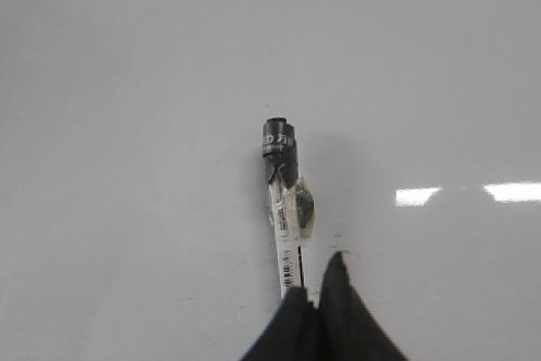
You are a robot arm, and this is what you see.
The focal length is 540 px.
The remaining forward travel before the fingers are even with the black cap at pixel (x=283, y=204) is 209 millimetres.
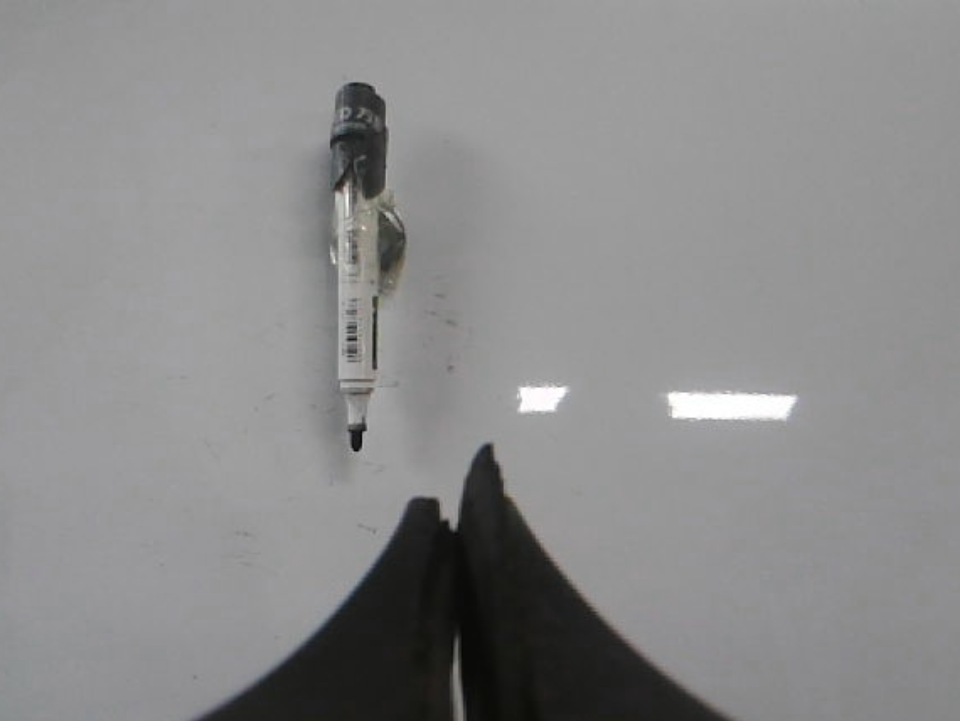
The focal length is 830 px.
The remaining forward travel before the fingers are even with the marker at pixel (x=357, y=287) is 200 millimetres.
